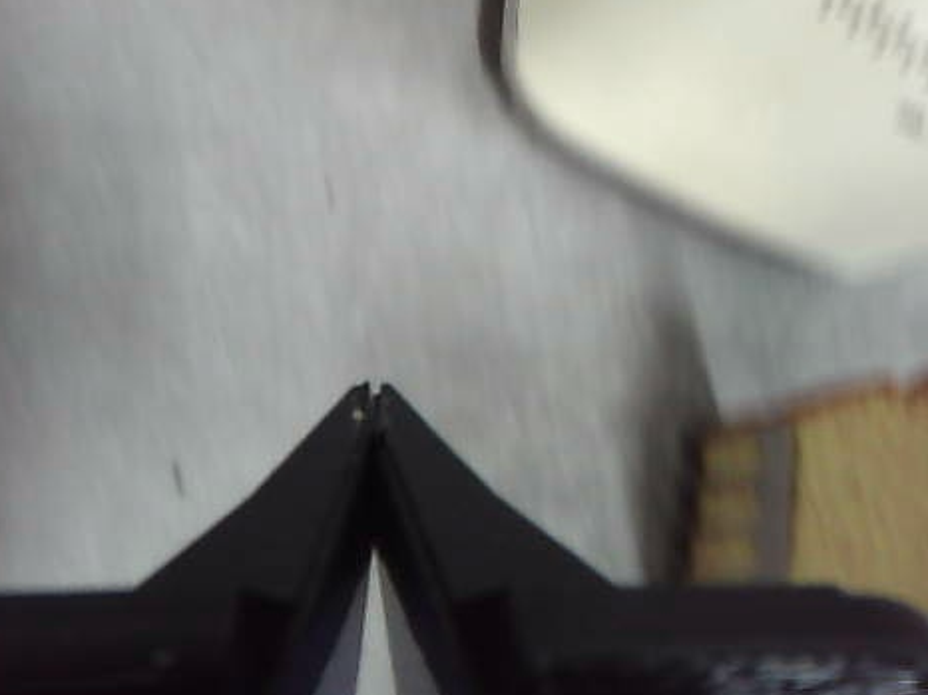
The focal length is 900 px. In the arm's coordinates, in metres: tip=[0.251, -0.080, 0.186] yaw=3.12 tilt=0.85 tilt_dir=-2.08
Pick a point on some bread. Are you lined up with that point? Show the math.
Bread: at (845, 500)
Spot straight below the gripper: (99, 522)
Error right in the image ≈ 0.245 m
Error up in the image ≈ 0.008 m
Image right, in the arm's axes = (cos(yaw), sin(yaw)) = (cos(3.12), sin(3.12)) = (-1.000, 0.022)
Image up, in the arm's axes = (-sin(yaw), cos(yaw)) = (-0.022, -1.000)
Move = error right × image right + error up × image up = 0.245 × (-1.000, 0.022) + 0.008 × (-0.022, -1.000) = (-0.245, -0.003) m
Goal = tip + move = (0.251, -0.080) + (-0.245, -0.003) = (0.006, -0.083) m
Length of the move = √((-0.245)² + (-0.003)²) = 0.245 m
Lined up (within 0.02 m)? 0.245 ≥ 0.02, so no
